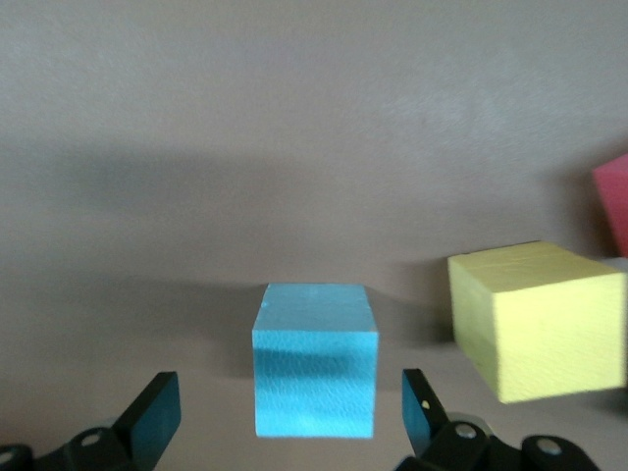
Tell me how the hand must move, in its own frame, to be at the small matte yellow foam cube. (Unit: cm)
11.6 cm right, then 2.4 cm up, then 1.4 cm forward
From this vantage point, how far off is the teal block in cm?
~17.7 cm
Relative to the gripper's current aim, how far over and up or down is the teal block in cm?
1.1 cm right, then 1.4 cm up
